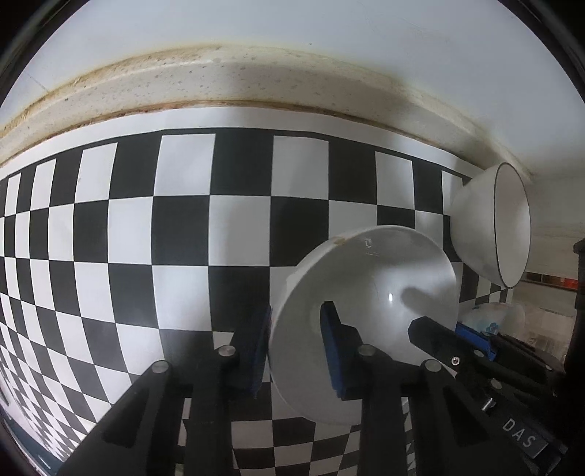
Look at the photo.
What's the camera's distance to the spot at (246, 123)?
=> The spot at (246, 123) sits 15.5cm from the camera.
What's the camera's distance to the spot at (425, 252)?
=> The spot at (425, 252) sits 12.7cm from the camera.
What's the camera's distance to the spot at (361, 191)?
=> The spot at (361, 191) sits 18.2cm from the camera.
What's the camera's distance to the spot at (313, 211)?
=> The spot at (313, 211) sits 17.4cm from the camera.
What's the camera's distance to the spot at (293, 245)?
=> The spot at (293, 245) sits 17.2cm from the camera.
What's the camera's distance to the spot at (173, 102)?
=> The spot at (173, 102) sits 13.8cm from the camera.
